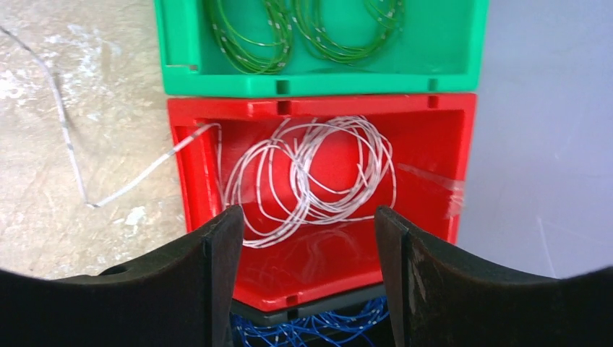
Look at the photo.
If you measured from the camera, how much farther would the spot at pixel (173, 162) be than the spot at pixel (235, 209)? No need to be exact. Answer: 8 cm
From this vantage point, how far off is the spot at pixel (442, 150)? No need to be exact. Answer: 21 cm
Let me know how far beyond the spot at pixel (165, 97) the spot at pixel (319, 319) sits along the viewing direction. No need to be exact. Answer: 8 cm
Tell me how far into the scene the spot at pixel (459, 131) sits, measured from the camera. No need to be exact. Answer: 20 cm
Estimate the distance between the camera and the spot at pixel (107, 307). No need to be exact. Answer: 5 cm
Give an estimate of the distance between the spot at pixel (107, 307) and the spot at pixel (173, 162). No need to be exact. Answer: 18 cm
